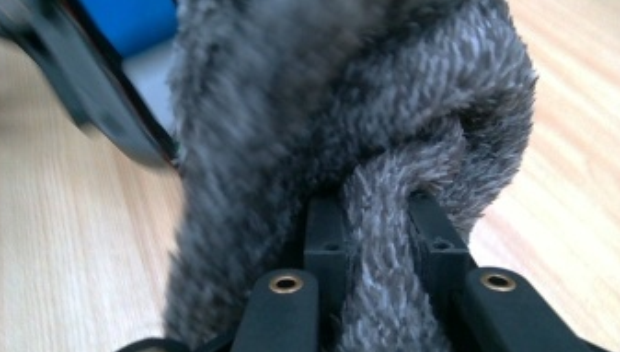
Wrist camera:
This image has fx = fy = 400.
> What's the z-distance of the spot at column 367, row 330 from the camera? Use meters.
Looks like 0.070 m.
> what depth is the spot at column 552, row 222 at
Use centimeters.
About 22.3 cm from the camera.
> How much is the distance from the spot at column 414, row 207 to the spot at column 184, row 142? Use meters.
It comes to 0.050 m.
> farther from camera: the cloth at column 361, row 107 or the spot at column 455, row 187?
The spot at column 455, row 187, I'd say.
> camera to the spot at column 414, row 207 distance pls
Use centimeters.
It's roughly 8.8 cm from the lens.
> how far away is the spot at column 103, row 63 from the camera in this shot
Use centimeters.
Around 9.5 cm.
